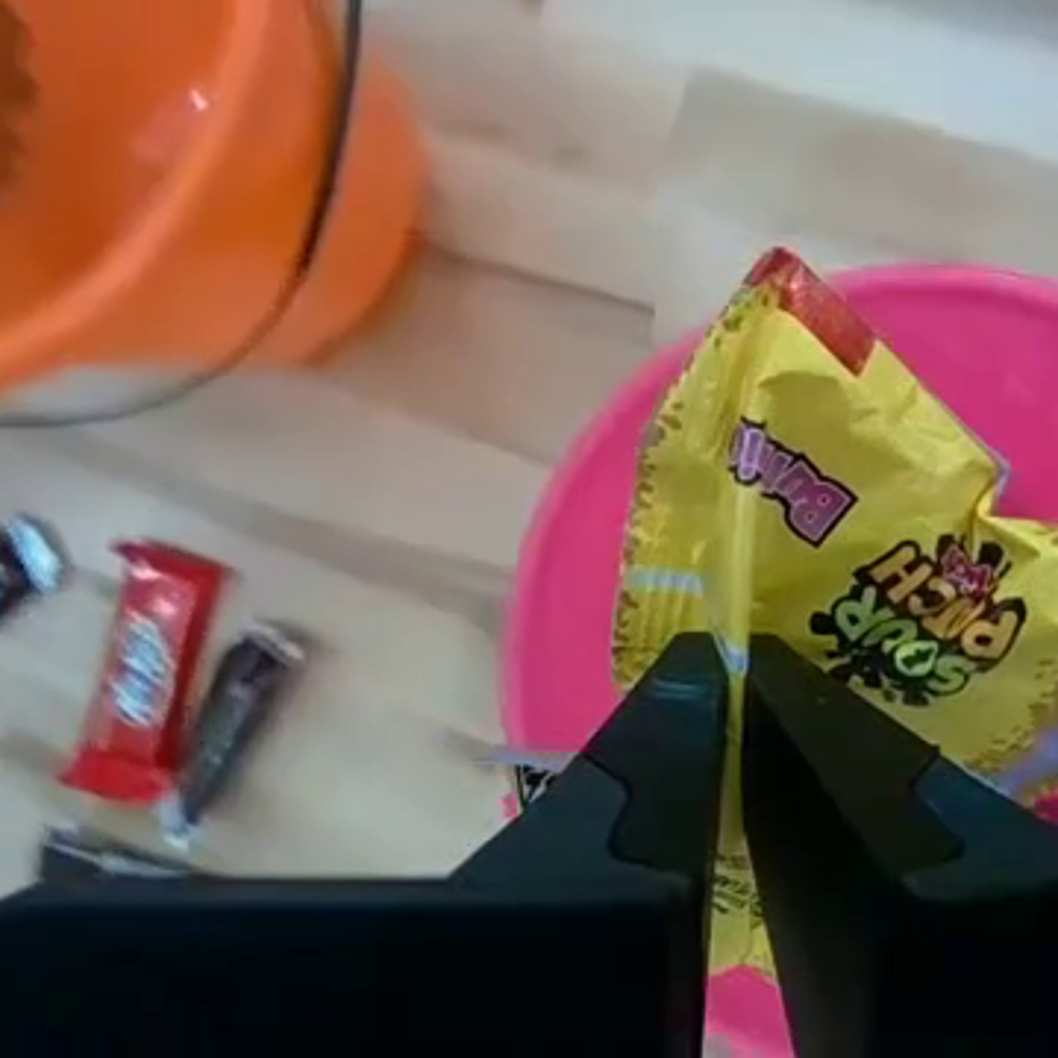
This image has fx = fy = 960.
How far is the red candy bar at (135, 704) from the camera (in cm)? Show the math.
True size ≈ 8.8 cm
Opposite edges: (112, 800), (176, 546)
Apparent size = √((176 - 112)² + (800 - 546)²) = 262 px
Distance from the camera = focal length · true size / apparent size = 960 · 8.8 / 262 = 32.2 cm
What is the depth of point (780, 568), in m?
0.105
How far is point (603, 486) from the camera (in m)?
0.186
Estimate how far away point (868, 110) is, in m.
0.282
